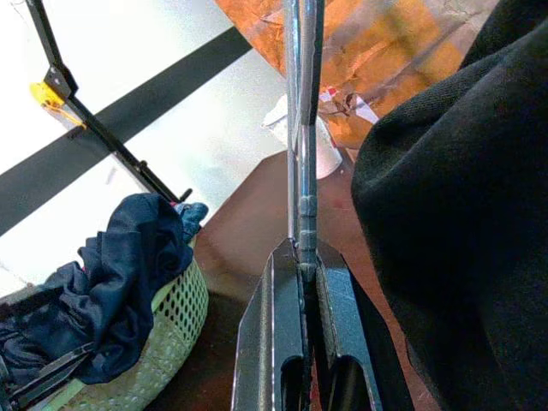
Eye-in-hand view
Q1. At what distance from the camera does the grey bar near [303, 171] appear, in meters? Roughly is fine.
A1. ~0.08 meters

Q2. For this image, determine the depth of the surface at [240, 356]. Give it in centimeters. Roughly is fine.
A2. ~7 centimeters

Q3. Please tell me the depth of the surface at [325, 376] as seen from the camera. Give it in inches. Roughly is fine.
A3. ~3 inches

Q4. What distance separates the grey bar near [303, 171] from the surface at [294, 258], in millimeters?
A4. ~22 millimeters

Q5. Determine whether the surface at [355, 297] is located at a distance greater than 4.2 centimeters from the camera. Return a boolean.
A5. true

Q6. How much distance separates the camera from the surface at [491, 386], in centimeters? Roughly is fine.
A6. ~9 centimeters

